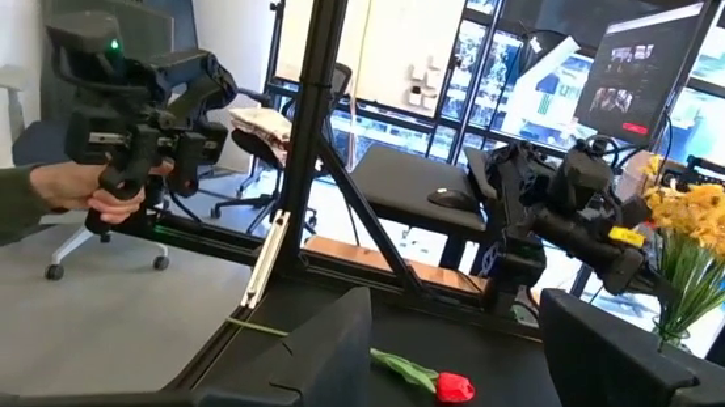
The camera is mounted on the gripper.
The remaining forward travel before the fingers are even with the red tulip near (454, 389) is thirty centimetres.
